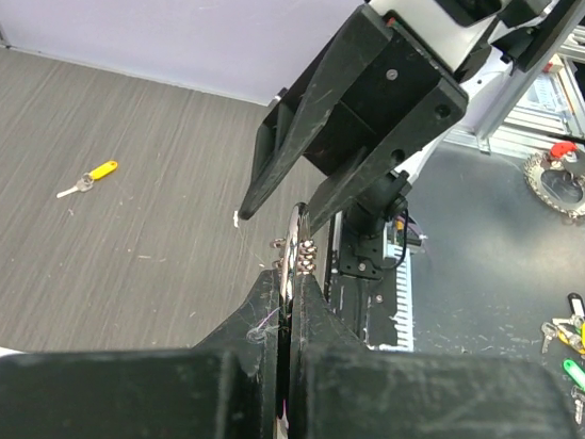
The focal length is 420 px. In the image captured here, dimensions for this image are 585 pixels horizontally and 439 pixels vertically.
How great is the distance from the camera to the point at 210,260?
24.27 inches

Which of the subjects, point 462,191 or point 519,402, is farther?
point 462,191

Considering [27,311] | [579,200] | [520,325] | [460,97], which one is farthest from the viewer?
[579,200]

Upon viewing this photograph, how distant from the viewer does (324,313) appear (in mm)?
101

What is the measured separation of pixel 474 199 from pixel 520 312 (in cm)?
22.5

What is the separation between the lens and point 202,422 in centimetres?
3.4

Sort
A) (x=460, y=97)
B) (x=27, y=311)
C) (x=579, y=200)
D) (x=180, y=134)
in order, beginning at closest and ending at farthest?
(x=460, y=97) < (x=27, y=311) < (x=180, y=134) < (x=579, y=200)

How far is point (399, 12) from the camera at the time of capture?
215 millimetres

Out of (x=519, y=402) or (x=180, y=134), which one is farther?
(x=180, y=134)

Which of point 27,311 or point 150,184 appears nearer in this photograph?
point 27,311

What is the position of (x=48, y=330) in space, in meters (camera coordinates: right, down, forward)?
(-0.311, 0.142, 0.520)

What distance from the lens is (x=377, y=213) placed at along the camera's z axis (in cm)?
60.5

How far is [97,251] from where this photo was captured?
593 millimetres

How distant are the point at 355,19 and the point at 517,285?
0.622m

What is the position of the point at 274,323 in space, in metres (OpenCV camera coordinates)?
(-0.004, 0.024, 0.094)

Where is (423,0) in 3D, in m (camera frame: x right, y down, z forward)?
(0.065, -0.109, 0.211)

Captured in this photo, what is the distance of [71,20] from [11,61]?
0.137 meters

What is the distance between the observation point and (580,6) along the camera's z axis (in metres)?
0.467

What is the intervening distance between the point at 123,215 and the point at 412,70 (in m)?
0.531

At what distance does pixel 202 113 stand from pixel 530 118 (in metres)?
0.727

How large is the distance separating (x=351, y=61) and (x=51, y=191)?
58.6 centimetres

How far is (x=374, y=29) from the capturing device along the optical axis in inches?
8.04

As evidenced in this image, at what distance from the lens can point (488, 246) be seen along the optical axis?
2.362 ft
